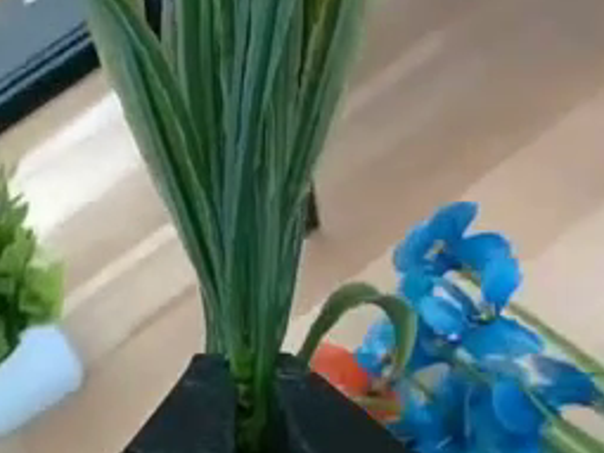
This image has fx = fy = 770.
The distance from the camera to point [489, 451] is 27.5 cm.
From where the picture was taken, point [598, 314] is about 34.9 cm away.
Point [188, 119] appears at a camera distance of 10.0 cm.
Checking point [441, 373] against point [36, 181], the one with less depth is point [441, 373].
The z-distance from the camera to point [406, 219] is 39.3 cm.
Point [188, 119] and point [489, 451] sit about 21.1 cm from each other.
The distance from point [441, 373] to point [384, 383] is 2.2 cm.
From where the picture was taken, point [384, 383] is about 28.7 cm away.
